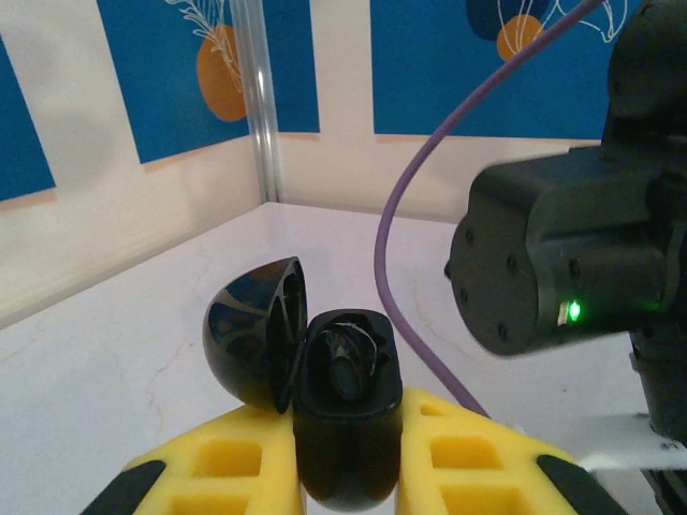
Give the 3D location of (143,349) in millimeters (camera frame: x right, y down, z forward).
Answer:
(-200, 92, 417)

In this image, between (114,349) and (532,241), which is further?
(114,349)

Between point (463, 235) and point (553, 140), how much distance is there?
533 millimetres

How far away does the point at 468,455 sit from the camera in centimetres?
6.8

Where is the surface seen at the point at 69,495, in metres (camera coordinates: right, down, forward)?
(-0.180, 0.156, 0.274)

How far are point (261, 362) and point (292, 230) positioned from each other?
2.062ft

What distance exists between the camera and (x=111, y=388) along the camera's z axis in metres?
0.366

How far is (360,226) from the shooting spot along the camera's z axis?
0.685 m

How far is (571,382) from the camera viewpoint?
1.101ft

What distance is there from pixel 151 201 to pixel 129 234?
0.063 m

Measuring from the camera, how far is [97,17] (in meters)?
0.544

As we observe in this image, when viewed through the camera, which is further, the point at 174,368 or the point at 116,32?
the point at 116,32

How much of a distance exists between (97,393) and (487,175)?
0.369m

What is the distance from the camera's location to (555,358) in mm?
363

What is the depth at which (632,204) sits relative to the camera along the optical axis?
0.137m

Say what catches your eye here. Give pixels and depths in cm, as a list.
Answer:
- open charging case (346, 413): 6.9 cm
- lid (252, 333): 7.0 cm

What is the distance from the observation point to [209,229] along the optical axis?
2.496ft

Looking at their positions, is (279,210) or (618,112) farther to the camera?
(279,210)
